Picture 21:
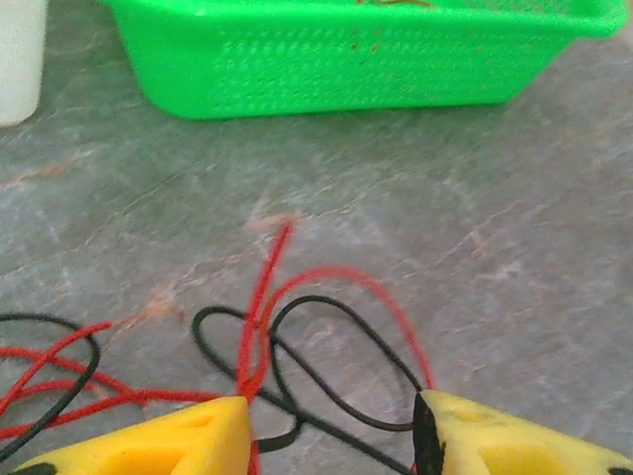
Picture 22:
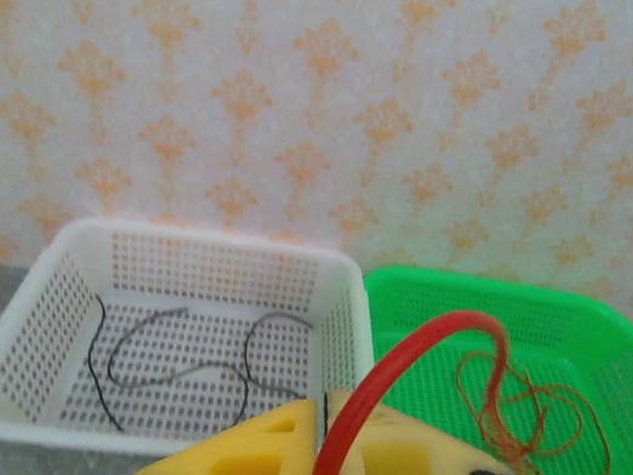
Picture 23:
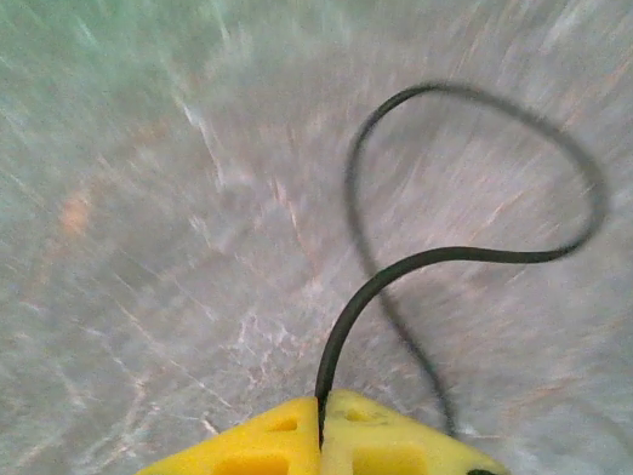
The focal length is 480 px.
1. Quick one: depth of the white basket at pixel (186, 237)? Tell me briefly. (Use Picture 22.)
It's 57.0 centimeters away.
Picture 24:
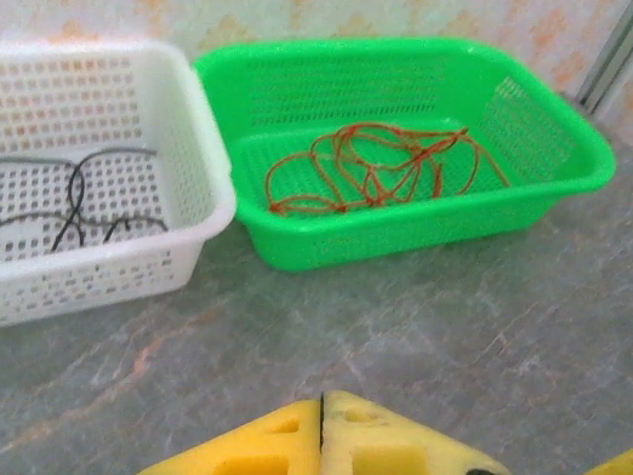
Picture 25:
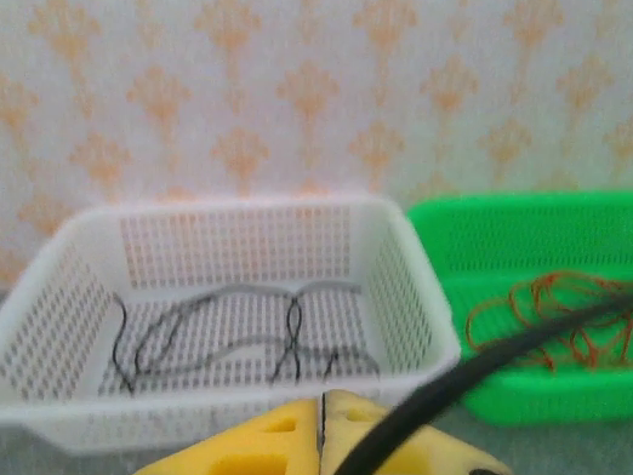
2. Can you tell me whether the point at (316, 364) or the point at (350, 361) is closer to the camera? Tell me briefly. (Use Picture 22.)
The point at (350, 361) is nearer the lens.
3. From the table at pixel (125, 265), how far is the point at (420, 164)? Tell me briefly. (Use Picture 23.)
I'd say 11.9 centimeters.
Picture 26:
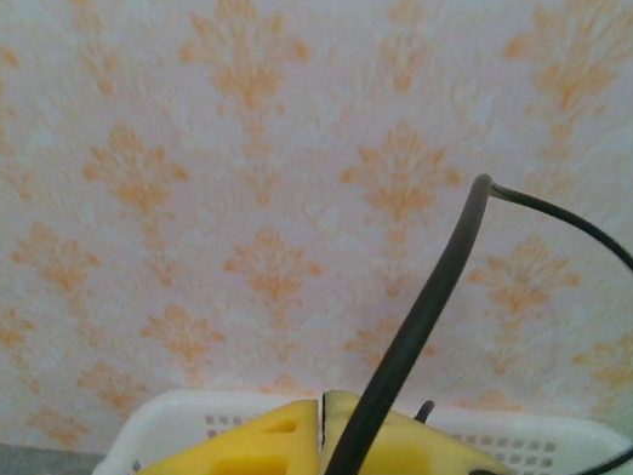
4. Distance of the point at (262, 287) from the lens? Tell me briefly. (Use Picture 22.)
61.0 centimeters from the camera.
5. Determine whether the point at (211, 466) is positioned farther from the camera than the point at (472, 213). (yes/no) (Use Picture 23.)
no
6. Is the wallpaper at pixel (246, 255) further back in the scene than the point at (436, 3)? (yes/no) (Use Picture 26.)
yes
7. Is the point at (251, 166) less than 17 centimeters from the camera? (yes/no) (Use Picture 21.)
no
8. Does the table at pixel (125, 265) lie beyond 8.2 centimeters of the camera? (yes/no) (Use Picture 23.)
yes
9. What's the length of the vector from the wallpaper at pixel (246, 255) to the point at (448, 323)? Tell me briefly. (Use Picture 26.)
Approximately 12.9 centimeters.
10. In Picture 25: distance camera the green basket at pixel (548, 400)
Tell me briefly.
Estimated at 35.6 centimeters.
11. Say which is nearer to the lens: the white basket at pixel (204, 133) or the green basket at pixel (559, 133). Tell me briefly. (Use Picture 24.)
The white basket is closer to the camera.
